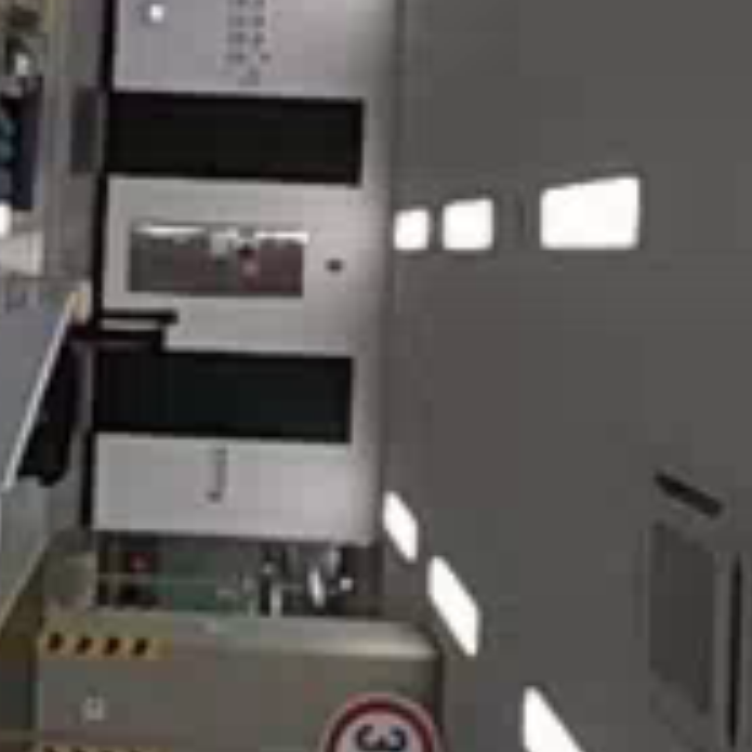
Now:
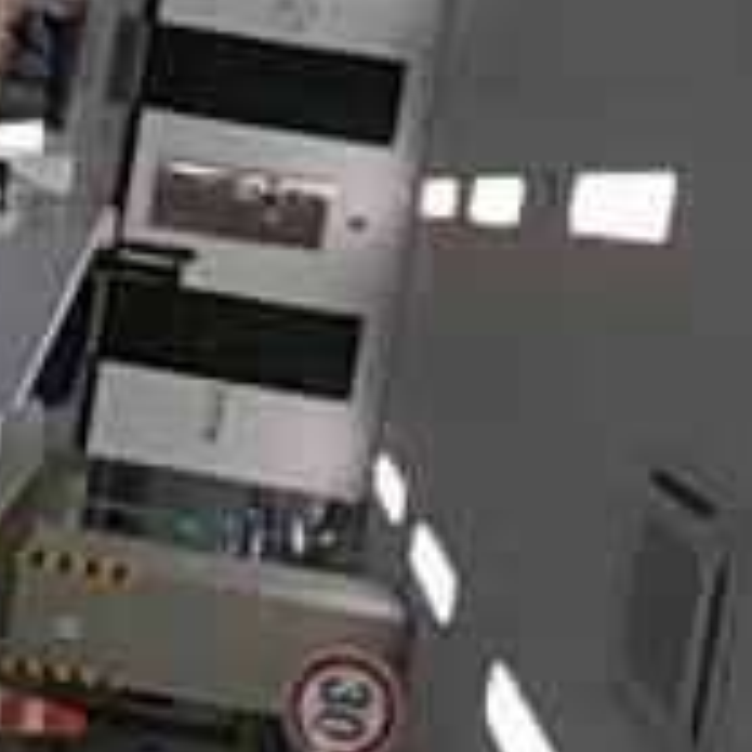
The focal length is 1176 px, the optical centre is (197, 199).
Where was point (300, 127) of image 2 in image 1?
[266, 176]
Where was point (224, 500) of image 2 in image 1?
[238, 559]
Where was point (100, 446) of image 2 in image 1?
[105, 520]
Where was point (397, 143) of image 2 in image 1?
[364, 181]
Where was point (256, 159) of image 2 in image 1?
[227, 213]
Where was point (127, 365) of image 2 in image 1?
[123, 434]
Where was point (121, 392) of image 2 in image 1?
[121, 462]
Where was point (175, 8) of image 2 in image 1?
[129, 73]
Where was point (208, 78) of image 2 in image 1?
[169, 139]
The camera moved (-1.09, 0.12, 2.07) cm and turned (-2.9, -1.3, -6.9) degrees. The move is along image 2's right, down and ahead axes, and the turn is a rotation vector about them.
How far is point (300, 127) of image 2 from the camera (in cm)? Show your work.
Match in image 1: (266, 176)
Lens distortion: small
Corrected for the turn = (266, 176) rotated by (2.9, 1.3, 6.9) degrees = (299, 127)
Disparity in x = 299 - 300 = -1 px, too small to triangulate
Depth by eye ≈ 761.5 cm
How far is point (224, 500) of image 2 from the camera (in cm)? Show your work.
Match in image 1: (238, 559)
Lens distortion: small
Corrected for the turn = (238, 559) rotated by (2.9, 1.3, 6.9) degrees = (224, 499)
Disparity in y = 499 - 500 = -1 px, too small to triangulate
Depth by eye ≈ 774.4 cm
